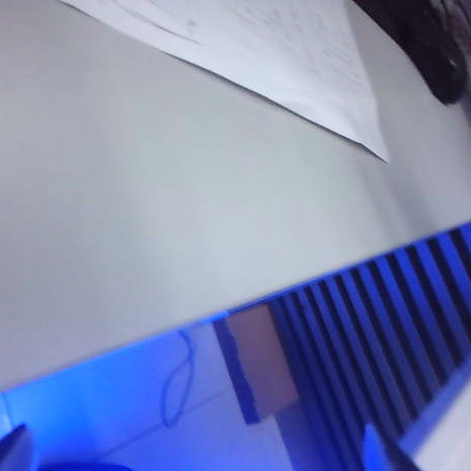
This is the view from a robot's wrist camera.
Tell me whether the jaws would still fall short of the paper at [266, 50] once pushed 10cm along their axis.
yes
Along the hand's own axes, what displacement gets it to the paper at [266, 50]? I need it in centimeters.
2.2cm to the right, 4.5cm up, 25.8cm forward
